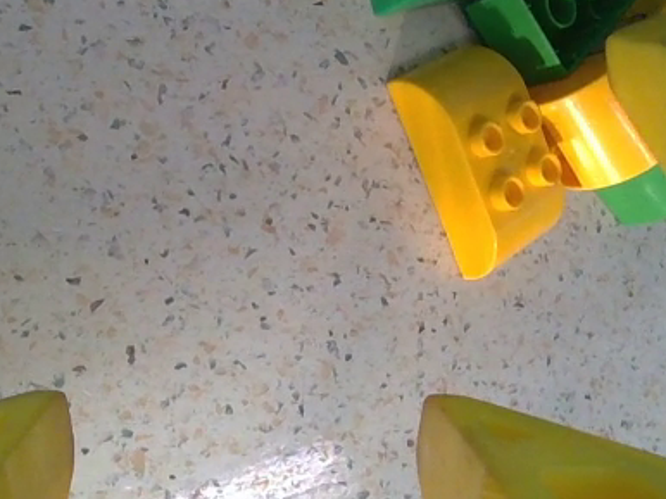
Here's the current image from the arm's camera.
Question: If the gripper wants to steer clear of the green lego at (551, 12), which way should it move laterally?
Answer: left

Question: Does the yellow lego at (470, 116) lie to the left of the claw here? Yes or no?
Answer: no

Question: If the robot picked up the yellow lego at (470, 116), which way would it have to carry it in the image to reach the green lego at (551, 12), down or up?
Answer: up

